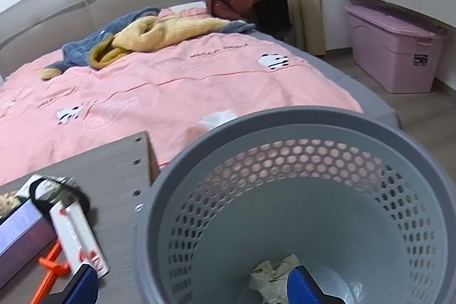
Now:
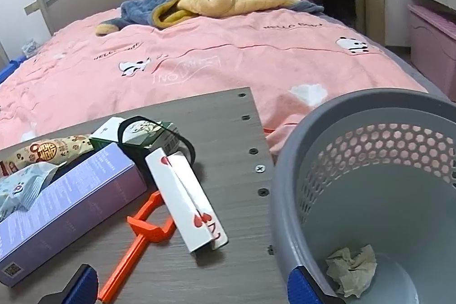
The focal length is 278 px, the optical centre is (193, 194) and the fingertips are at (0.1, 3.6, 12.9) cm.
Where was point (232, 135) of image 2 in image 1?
[124, 179]
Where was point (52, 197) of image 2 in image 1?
out of view
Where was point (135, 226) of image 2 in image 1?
[44, 265]
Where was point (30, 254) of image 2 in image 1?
out of view
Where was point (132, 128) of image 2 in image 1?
[42, 186]
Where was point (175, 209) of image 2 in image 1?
[68, 250]
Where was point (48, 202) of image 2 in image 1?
out of view
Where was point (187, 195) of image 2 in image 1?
[77, 239]
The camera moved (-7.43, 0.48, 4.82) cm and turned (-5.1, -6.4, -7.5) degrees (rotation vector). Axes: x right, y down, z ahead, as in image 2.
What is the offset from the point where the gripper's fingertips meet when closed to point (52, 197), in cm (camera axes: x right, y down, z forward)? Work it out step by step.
In image 1: out of view, so can't triangulate
Estimated depth ≈ 20.3 cm
Right of the camera ≈ -11.3 cm
Down from the camera ≈ 0.2 cm
From the fingertips = (right, down, depth) - fingertips = (-11.3, 0.2, 20.3) - (0.1, 3.6, 12.9) = (-11.4, -3.4, 7.4) cm
Between the fingers? no
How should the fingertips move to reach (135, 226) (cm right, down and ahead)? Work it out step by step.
In image 1: (44, 265)
Lens distortion: too large to triangulate
Estimated depth ≈ 19.0 cm
Right of the camera = (x - centre x) × depth / focal length = (135 - 193) × 19.0 / 278 = -4.0 cm
Down from the camera = (y - centre y) × depth / focal length = (226 - 194) × 19.0 / 278 = 2.2 cm
From the fingertips = (right, down, depth) - fingertips = (-4.0, 2.2, 19.0) - (0.1, 3.6, 12.9) = (-4.1, -1.4, 6.1) cm
Between the fingers? no
